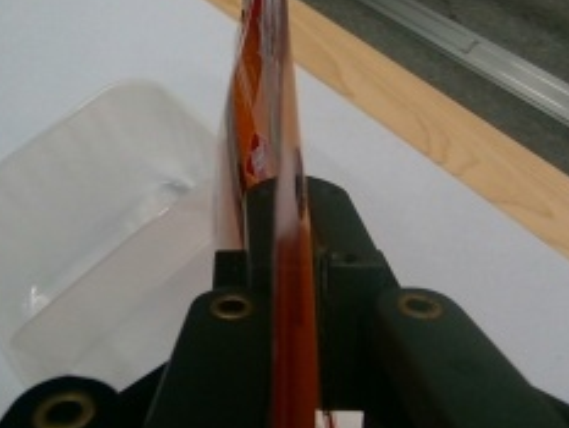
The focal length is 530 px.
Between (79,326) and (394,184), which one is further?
(394,184)

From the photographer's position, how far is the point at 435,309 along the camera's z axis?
0.238 ft

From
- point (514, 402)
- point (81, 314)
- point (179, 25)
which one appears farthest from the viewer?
point (179, 25)

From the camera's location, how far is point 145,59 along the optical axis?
0.398 m

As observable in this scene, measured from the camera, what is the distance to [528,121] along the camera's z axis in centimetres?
113.4

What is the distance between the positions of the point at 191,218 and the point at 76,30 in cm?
23.0

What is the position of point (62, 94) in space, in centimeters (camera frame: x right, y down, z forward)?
(-16.9, -9.1, 38.7)

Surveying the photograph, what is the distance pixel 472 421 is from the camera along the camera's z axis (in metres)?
0.054

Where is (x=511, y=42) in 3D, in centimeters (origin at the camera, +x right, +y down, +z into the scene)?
(51.1, -38.8, 122.1)

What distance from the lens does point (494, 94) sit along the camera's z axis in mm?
1166

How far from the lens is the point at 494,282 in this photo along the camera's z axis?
31.3 cm

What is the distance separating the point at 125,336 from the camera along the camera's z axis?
304 millimetres

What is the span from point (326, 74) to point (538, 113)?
896mm

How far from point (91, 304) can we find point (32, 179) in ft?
0.237

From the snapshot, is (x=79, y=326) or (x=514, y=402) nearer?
(x=514, y=402)

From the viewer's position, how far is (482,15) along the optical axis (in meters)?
1.262

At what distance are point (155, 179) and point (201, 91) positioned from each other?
0.083 metres

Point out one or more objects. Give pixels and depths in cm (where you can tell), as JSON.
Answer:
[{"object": "packet", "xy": [267, 118]}, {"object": "container", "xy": [81, 228], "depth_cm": 31.8}]
